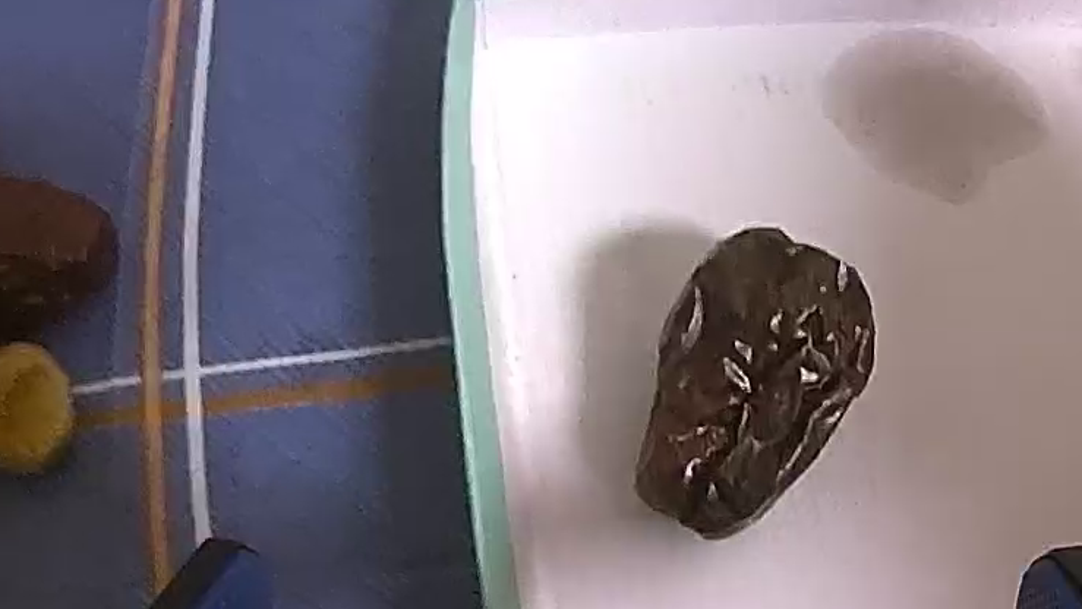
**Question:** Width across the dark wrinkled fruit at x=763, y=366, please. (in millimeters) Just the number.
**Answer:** 34

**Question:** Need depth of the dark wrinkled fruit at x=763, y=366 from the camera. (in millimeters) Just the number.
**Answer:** 149

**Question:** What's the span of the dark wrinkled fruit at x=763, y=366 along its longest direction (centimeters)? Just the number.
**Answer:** 5.3

